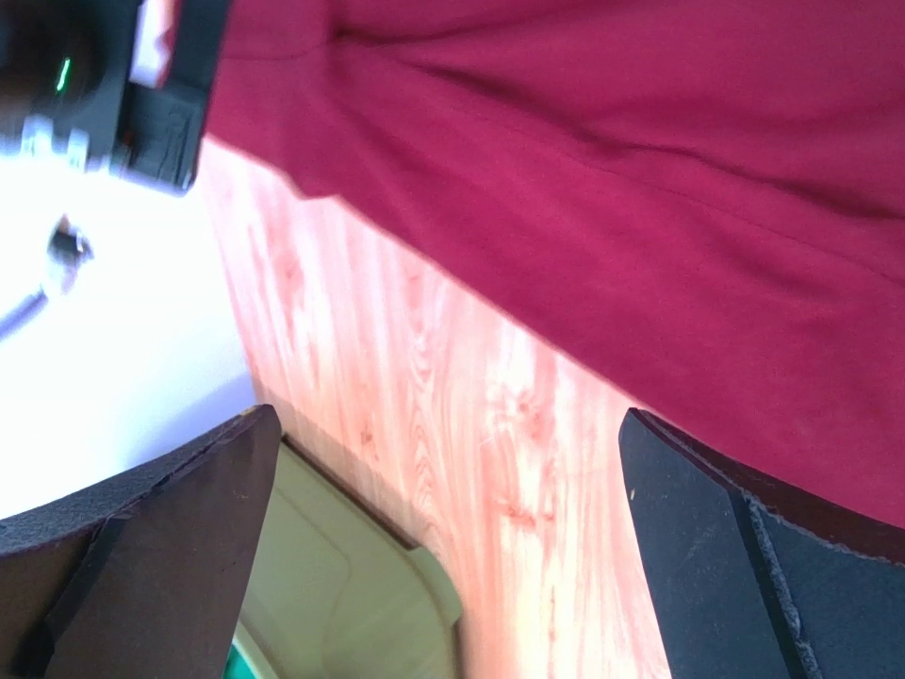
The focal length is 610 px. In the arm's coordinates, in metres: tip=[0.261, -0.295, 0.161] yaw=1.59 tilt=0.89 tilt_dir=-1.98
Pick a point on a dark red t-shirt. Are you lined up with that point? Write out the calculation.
Dark red t-shirt: at (727, 182)
Going straight down, the gripper lands at: (743, 263)
Offset right in the image ≈ -0.013 m
Offset up in the image ≈ 0.028 m
Image right, in the arm's axes = (cos(yaw), sin(yaw)) = (cos(1.59), sin(1.59)) = (-0.019, 1.000)
Image up, in the arm's axes = (-sin(yaw), cos(yaw)) = (-1.000, -0.019)
Move = offset right × image right + offset up × image up = -0.013 × (-0.019, 1.000) + 0.028 × (-1.000, -0.019) = (-0.028, -0.014) m
Goal = tip + move = (0.261, -0.295) + (-0.028, -0.014) = (0.233, -0.309) m
Distance to move = √((-0.028)² + (-0.014)²) = 0.031 m
Lined up (within 0.02 m)? 0.031 ≥ 0.02, so no
